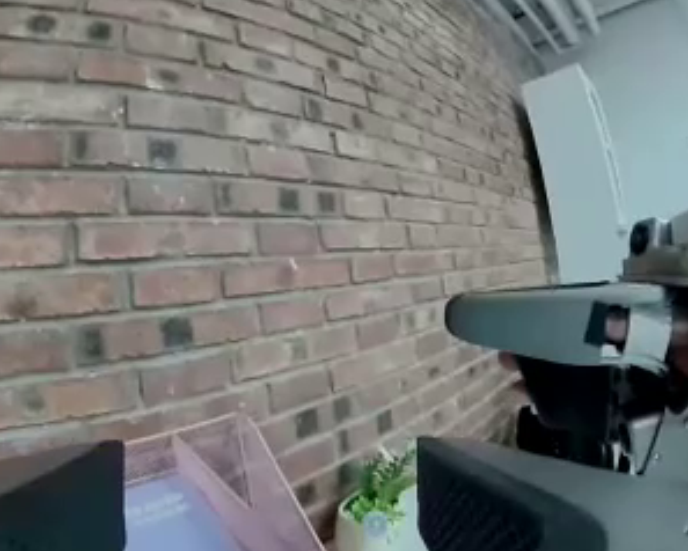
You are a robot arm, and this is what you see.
From the lens, the surface at (93,272) is about 0.339 m away.
Straight-line distance, the surface at (170,31) to the surface at (66,228): 0.336 m.
Of the pair the surface at (374,258) and the surface at (209,151), the one farther out is the surface at (374,258).
The surface at (406,26) has a depth from the camera of 0.886 m.
The surface at (170,31) appears at a camera distance of 0.417 m.
The picture puts the surface at (274,302) at a depth of 0.507 m.
The depth of the surface at (66,228) is 0.319 m.
The surface at (93,272) lies at a distance from the surface at (209,151) of about 0.230 m.
